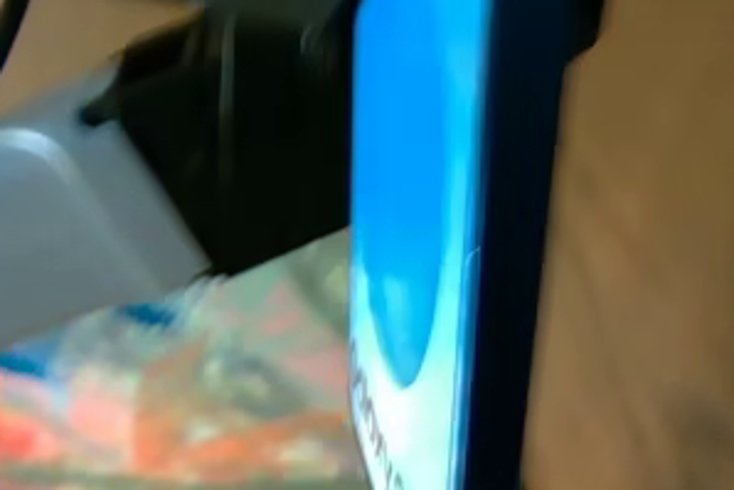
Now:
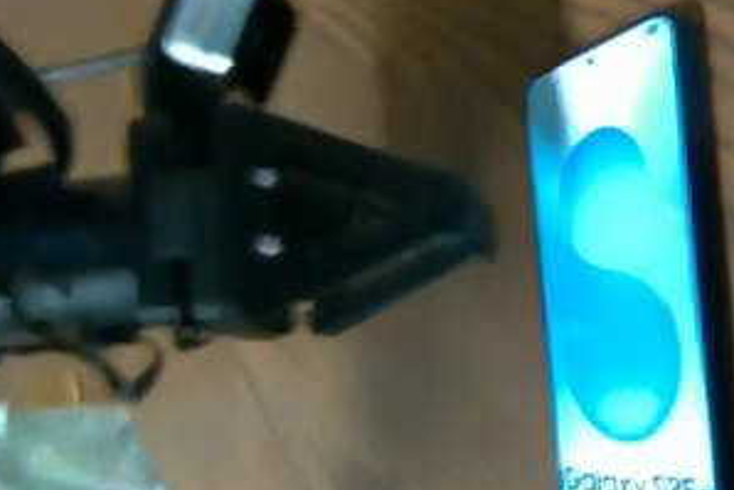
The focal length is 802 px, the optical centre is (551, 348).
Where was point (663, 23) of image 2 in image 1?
out of view
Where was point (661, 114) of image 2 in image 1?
out of view
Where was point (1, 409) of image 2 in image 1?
hidden
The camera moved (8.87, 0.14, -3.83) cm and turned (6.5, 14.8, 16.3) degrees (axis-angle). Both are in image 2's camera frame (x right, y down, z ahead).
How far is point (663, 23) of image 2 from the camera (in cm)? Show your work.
In image 1: out of view, so can't triangulate
Estimated depth ≈ 23.5 cm
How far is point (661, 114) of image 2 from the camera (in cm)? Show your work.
In image 1: out of view, so can't triangulate
Estimated depth ≈ 23.8 cm
